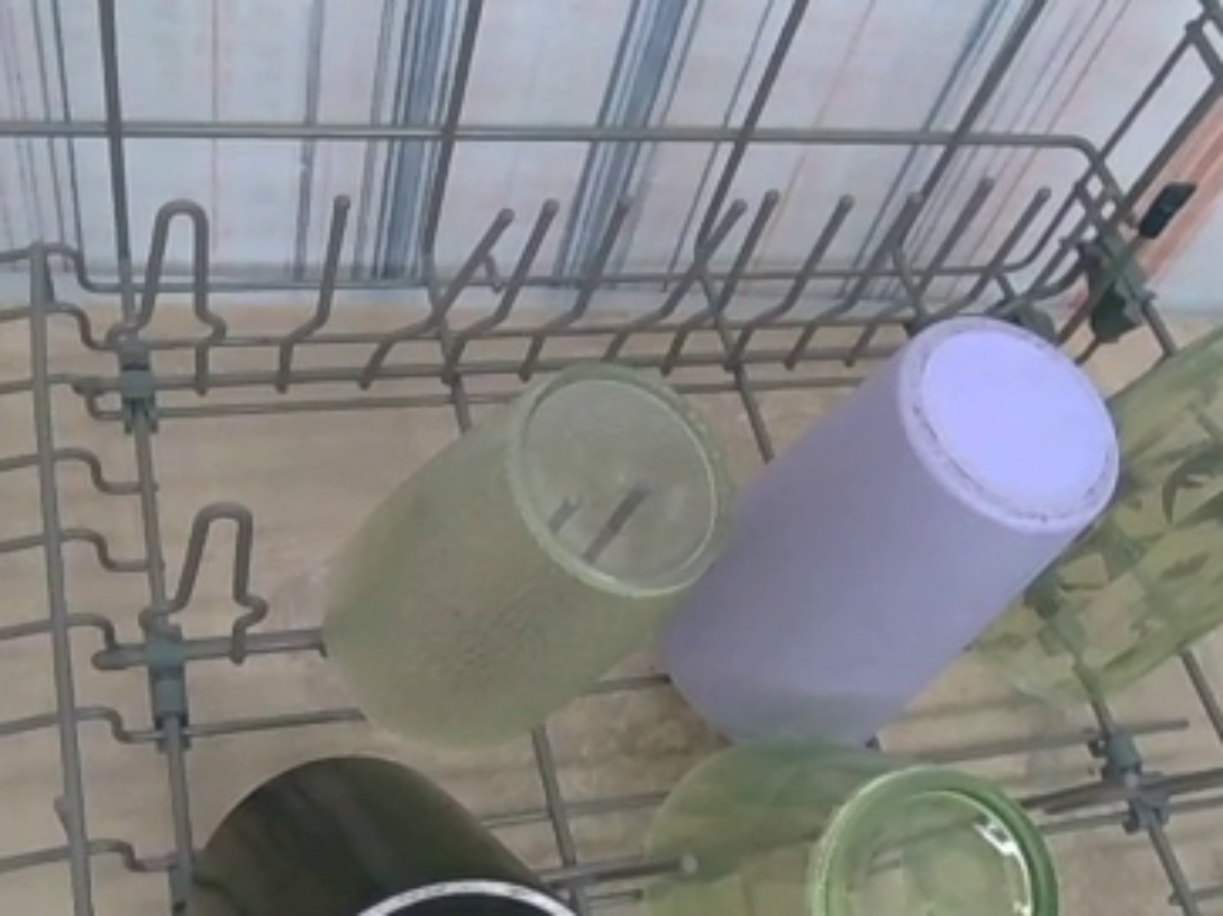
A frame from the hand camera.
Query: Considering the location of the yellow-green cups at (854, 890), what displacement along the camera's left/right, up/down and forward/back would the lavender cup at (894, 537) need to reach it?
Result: left 1.4 cm, down 8.3 cm and back 1.5 cm
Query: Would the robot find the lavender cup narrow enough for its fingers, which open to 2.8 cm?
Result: no
